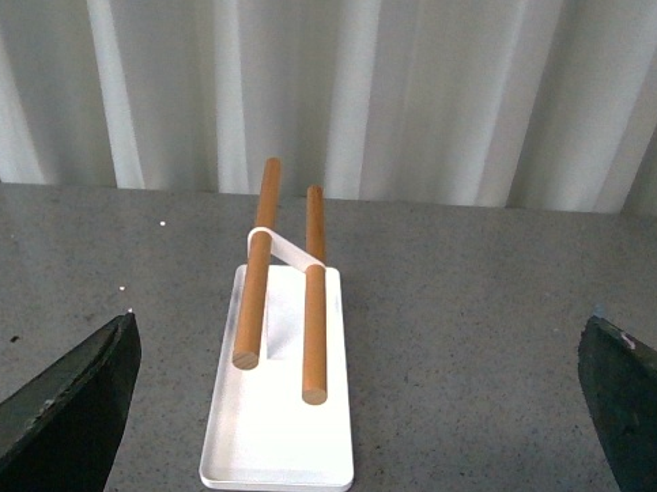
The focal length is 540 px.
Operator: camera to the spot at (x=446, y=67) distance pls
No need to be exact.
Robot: 26 inches or so.
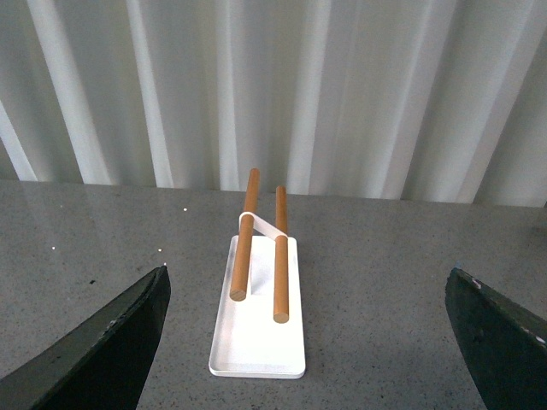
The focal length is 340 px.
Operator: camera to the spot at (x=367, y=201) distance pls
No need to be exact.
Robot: 29 inches or so.
